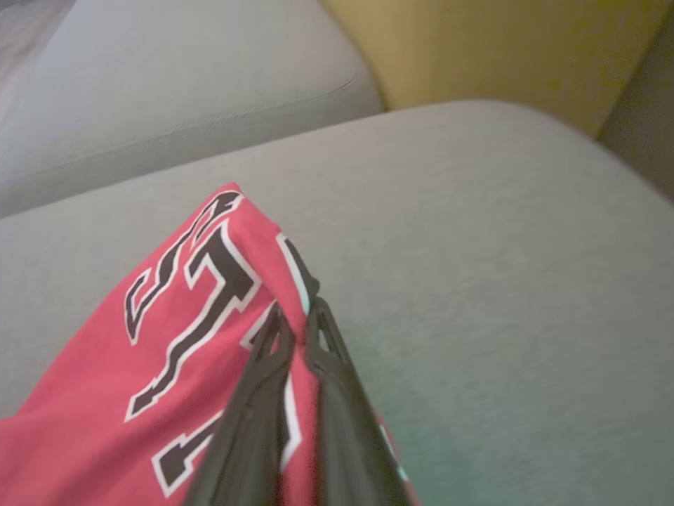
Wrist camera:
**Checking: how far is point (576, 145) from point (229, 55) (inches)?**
~16.2 in

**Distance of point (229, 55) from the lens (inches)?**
~18.4 in

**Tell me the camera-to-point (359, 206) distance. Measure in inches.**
~9.8 in

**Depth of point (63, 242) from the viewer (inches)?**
~9.3 in

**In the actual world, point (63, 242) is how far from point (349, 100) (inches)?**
~14.3 in

